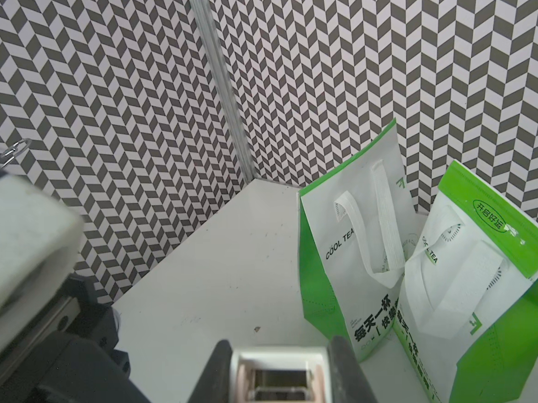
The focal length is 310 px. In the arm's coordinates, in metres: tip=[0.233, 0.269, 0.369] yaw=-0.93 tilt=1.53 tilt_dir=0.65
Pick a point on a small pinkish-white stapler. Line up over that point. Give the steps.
Small pinkish-white stapler: pixel (280, 388)
Spot straight below the gripper: (277, 355)
Offset right in the image ≈ 0.001 m
Offset up in the image ≈ -0.012 m
Image right, in the arm's axes = (cos(yaw), sin(yaw)) = (cos(-0.93), sin(-0.93)) = (0.598, -0.802)
Image up, in the arm's axes = (-sin(yaw), cos(yaw)) = (0.802, 0.598)
Move = offset right × image right + offset up × image up = 0.001 × (0.598, -0.802) + (-0.012) × (0.802, 0.598) = (-0.009, -0.008) m
Target = tip + move = (0.233, 0.269) + (-0.009, -0.008) = (0.224, 0.261) m
Length of the move = √((-0.009)² + (-0.008)²) = 0.012 m
Lined up before moving (within 0.02 m)? 0.012 < 0.02, so yes
